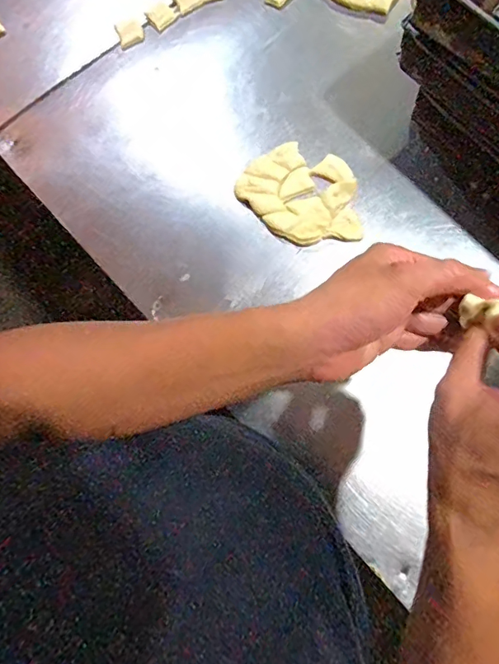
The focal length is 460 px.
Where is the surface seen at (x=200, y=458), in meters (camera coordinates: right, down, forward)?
(-0.037, 0.096, 0.393)

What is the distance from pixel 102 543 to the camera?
348 millimetres

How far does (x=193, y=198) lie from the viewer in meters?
0.620

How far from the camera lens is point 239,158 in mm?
618

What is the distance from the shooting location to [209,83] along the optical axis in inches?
25.73

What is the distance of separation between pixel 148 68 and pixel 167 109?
91 mm

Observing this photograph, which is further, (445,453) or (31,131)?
(31,131)

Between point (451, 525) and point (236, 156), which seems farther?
point (236, 156)

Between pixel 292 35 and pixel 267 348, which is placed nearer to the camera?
pixel 267 348

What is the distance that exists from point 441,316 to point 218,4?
0.665 m

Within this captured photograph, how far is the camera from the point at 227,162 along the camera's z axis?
0.619 metres

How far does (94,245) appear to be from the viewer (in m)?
0.613

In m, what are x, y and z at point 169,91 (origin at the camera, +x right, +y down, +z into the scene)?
(-0.120, -0.360, 0.659)

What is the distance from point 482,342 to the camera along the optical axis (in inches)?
10.70

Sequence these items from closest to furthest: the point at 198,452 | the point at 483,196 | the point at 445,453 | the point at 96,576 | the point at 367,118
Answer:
the point at 445,453
the point at 96,576
the point at 198,452
the point at 483,196
the point at 367,118

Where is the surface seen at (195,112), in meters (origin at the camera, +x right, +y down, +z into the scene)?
(-0.080, -0.321, 0.642)

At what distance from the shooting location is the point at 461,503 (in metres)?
0.267

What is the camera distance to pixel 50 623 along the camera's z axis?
1.074ft

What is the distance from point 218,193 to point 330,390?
298 millimetres

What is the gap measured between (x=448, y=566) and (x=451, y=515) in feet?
0.103

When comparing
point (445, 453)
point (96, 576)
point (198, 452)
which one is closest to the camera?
point (445, 453)

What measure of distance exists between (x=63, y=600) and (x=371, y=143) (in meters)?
0.590

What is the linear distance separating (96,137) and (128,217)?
5.67 inches
